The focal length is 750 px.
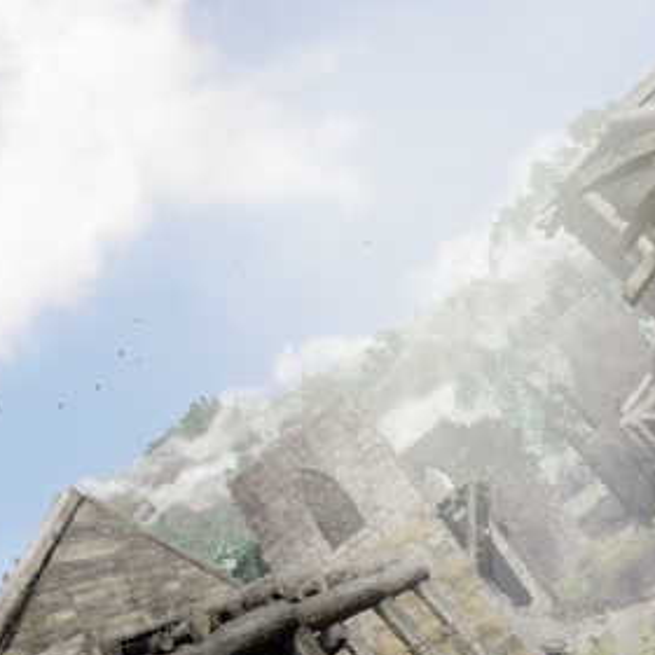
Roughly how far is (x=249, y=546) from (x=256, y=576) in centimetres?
135

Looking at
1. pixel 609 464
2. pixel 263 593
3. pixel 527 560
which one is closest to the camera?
pixel 263 593

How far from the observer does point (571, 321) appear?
5285 cm

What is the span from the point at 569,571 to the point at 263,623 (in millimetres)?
40092

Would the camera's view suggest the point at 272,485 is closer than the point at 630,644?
No

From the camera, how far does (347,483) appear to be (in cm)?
3005

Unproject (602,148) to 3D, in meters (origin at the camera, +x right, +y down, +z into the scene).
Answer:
(8.37, -5.75, 23.89)

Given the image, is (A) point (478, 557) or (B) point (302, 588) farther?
(A) point (478, 557)

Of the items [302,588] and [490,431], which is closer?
[302,588]

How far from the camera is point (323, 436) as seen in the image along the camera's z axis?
101ft

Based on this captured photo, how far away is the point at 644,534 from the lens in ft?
140

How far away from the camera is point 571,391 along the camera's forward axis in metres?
53.1

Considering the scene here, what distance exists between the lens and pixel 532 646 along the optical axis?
2883cm

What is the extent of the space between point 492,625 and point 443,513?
4411mm

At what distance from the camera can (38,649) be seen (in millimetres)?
12301

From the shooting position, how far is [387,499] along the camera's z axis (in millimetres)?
29567

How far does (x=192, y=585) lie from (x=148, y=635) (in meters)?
5.22

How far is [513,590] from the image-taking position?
50.9 metres

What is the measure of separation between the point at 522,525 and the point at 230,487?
84.9 ft

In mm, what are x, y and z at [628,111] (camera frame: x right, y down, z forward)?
(8426, -6332, 21799)

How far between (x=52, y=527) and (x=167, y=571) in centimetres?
285

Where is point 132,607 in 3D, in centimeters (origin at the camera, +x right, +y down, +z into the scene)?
(-364, 484, 1450)

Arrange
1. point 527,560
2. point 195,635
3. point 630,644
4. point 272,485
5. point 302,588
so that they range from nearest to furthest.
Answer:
point 195,635 < point 302,588 < point 630,644 < point 272,485 < point 527,560
